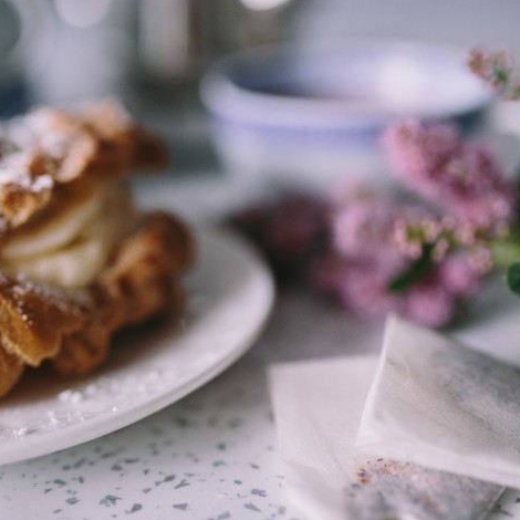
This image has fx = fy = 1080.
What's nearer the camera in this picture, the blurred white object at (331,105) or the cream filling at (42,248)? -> The cream filling
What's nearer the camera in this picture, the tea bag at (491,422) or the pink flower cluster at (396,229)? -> The tea bag
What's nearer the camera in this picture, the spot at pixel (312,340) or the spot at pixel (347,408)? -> The spot at pixel (347,408)
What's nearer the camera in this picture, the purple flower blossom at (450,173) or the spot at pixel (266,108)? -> The purple flower blossom at (450,173)
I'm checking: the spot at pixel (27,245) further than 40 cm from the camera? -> No
